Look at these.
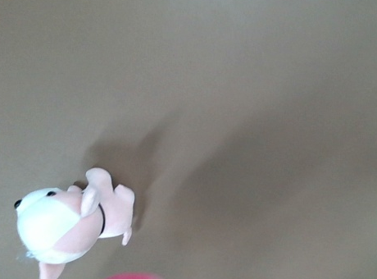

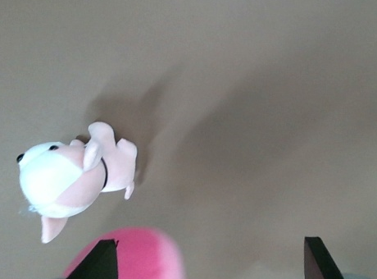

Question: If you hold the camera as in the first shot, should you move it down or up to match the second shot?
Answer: Down

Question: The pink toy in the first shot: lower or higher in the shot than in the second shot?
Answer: Lower

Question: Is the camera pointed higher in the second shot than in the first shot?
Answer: No

